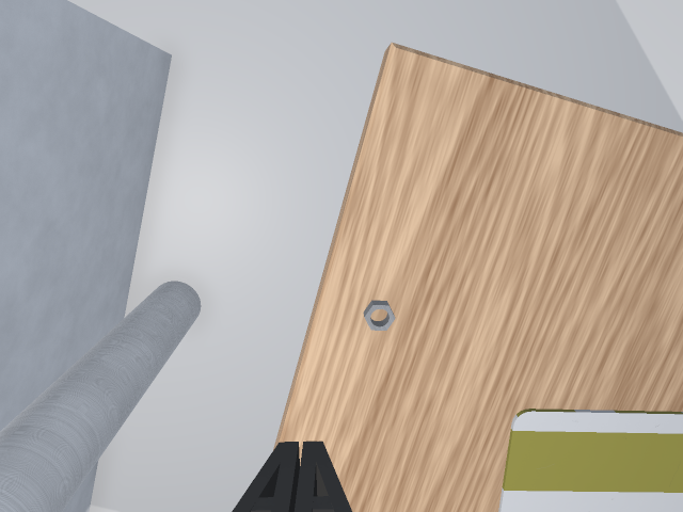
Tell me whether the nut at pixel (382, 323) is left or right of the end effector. right
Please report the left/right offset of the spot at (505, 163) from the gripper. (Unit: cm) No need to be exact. right by 8 cm
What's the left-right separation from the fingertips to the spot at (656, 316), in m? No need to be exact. right by 0.17 m
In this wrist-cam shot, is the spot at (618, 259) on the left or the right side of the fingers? right
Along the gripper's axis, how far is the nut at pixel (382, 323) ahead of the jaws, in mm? 116 mm
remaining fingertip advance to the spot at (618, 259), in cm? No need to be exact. 12 cm
